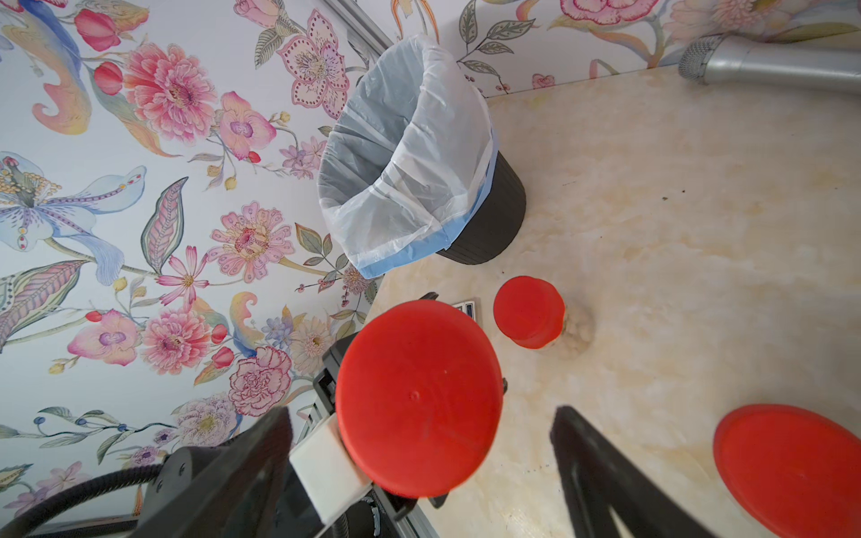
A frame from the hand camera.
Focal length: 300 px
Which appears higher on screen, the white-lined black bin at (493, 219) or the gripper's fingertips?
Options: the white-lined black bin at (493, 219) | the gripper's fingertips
the white-lined black bin at (493, 219)
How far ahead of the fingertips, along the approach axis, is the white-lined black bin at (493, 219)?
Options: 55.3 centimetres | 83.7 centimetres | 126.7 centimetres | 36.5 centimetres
36.5 centimetres
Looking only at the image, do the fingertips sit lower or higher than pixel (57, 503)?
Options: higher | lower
higher
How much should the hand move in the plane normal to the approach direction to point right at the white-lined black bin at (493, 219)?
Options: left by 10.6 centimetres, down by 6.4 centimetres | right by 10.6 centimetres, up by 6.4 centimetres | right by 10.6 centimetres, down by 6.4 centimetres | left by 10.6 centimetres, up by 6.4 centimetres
right by 10.6 centimetres, down by 6.4 centimetres
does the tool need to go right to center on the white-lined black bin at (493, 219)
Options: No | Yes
Yes
